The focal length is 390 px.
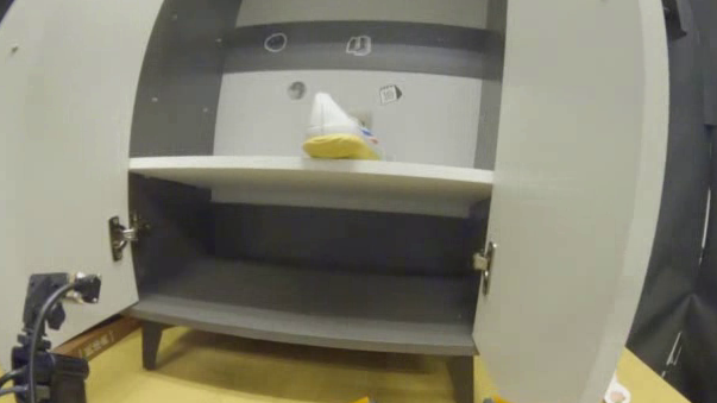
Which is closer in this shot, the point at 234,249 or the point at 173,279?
the point at 173,279

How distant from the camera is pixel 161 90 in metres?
0.436

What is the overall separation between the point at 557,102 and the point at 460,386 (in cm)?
36.4

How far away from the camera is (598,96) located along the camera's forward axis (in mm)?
144

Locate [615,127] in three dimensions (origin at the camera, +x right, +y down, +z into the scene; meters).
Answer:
(0.103, -0.039, 0.129)

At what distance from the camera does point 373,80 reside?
1.957 feet

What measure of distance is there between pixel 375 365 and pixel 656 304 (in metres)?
0.747

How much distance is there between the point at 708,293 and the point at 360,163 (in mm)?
914

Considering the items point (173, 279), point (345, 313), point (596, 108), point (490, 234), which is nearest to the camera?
point (596, 108)

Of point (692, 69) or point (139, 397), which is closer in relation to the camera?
point (139, 397)

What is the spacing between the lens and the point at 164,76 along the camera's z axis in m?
0.435

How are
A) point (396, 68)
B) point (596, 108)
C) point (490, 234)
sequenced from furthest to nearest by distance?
point (396, 68) → point (490, 234) → point (596, 108)

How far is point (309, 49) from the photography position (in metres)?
0.606

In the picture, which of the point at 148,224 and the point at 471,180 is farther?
the point at 148,224

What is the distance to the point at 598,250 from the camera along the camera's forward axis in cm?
13.6

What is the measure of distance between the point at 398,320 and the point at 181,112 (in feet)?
1.436

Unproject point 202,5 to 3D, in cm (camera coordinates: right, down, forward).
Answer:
(-24.8, -34.2, 46.8)

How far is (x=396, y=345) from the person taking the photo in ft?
1.149

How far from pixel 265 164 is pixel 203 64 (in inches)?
11.82

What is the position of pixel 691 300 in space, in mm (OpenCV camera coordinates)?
(838, 254, 661)

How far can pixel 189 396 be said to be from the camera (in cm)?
37.3

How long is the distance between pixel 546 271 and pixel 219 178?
1.357ft

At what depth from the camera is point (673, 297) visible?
0.681m
